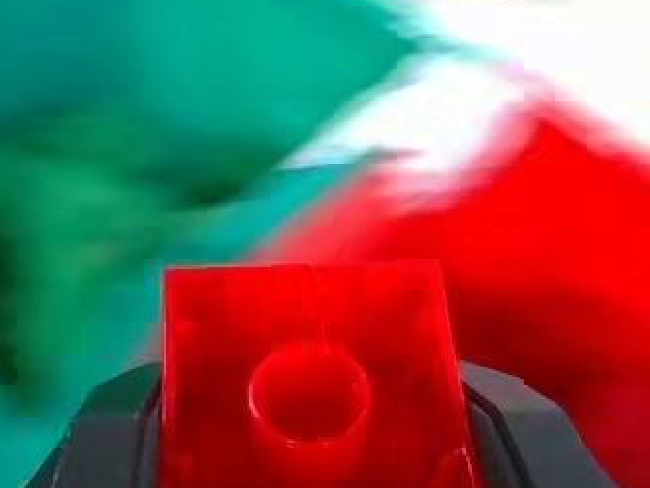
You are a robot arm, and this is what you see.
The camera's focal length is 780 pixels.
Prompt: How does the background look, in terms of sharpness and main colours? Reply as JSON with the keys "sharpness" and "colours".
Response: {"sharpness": "blurry", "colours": ["green", "white", "red"]}

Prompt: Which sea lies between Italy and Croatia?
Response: The Adriatic Sea

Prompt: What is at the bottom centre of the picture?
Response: It is a shiny red block-like object with a round hollow in its face.

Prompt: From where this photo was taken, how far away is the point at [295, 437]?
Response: 82 mm.

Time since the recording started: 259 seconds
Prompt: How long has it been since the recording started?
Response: It has been 259 seconds since the recording started.

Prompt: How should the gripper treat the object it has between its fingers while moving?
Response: Keep a steady, gentle grip.

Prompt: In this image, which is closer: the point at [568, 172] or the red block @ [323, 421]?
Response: The red block @ [323, 421].

